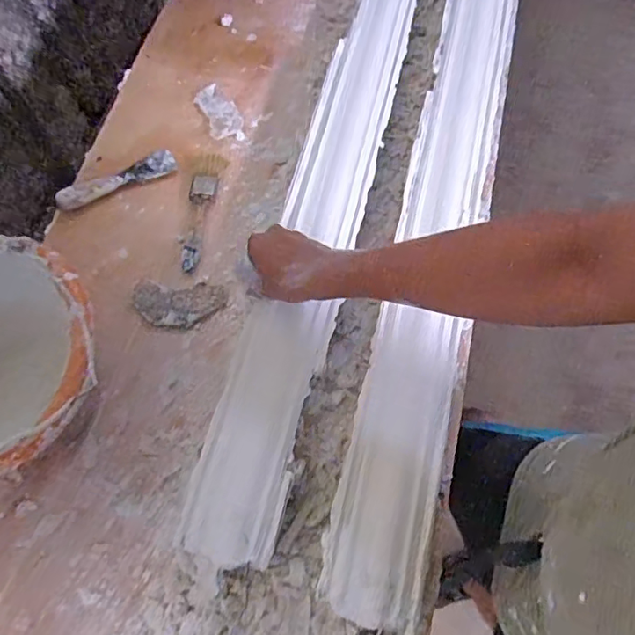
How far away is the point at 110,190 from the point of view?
2.530ft

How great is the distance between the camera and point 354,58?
81.7 centimetres

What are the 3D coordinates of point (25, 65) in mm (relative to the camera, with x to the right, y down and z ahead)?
(-641, -552, 1167)

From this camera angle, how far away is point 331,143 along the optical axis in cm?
75.4

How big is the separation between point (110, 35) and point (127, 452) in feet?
4.30

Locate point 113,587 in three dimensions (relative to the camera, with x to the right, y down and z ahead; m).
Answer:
(-0.217, 0.287, 0.572)

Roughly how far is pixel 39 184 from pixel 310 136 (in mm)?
841

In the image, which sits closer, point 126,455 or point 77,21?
point 126,455

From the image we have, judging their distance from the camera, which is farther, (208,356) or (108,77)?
(108,77)

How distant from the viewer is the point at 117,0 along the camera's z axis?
4.881 ft

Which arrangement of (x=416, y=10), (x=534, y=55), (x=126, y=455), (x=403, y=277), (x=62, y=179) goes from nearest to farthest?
(x=403, y=277), (x=126, y=455), (x=416, y=10), (x=62, y=179), (x=534, y=55)

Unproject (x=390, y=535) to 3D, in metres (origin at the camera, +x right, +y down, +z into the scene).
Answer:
(0.075, 0.224, 0.553)

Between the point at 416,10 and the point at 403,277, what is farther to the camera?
the point at 416,10

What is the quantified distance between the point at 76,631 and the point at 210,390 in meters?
0.28

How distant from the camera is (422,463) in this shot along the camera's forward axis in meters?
0.60

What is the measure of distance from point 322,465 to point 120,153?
0.54 meters

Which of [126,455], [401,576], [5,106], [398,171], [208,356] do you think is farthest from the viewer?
[5,106]

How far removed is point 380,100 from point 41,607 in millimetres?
770

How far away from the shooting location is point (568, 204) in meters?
1.69

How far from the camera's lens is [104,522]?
595 mm

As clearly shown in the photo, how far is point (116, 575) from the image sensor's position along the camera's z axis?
1.891 feet

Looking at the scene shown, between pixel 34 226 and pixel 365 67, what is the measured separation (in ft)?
2.97

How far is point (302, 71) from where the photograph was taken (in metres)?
0.87
